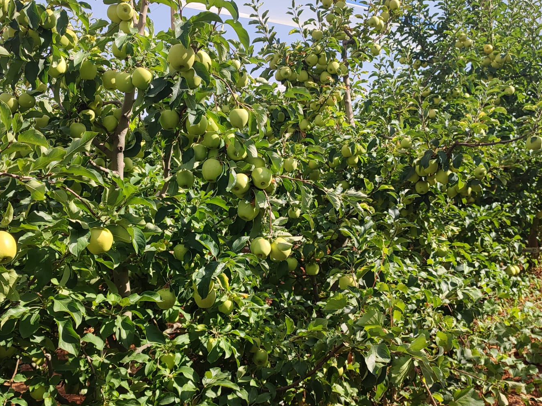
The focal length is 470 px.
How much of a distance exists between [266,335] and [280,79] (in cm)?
214

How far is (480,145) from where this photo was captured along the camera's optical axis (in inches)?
104

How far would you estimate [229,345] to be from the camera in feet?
6.07

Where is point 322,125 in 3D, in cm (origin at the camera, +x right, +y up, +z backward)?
(31, 49, -300)

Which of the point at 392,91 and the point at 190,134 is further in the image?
the point at 392,91

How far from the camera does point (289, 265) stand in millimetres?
2059

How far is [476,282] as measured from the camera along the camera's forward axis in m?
3.15

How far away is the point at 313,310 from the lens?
2.52m

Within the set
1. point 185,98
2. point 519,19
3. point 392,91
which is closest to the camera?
point 185,98

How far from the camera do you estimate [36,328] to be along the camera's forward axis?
1.33m

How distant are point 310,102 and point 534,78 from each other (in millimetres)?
3624

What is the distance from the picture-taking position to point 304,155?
2.54 meters

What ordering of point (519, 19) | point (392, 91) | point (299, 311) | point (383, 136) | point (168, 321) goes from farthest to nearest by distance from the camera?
point (519, 19) → point (392, 91) → point (383, 136) → point (299, 311) → point (168, 321)

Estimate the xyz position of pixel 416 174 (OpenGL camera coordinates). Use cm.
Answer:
(86, 17, -290)

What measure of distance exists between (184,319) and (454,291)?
1.53 metres

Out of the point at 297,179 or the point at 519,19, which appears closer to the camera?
the point at 297,179

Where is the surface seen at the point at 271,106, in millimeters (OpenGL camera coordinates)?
(-5, 567, -2790)

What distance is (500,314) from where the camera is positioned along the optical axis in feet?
12.2

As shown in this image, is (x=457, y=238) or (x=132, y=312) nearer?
(x=132, y=312)

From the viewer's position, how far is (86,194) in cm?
203

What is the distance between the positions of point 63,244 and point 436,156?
215cm

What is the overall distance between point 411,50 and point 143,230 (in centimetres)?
488

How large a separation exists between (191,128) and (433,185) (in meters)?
1.86
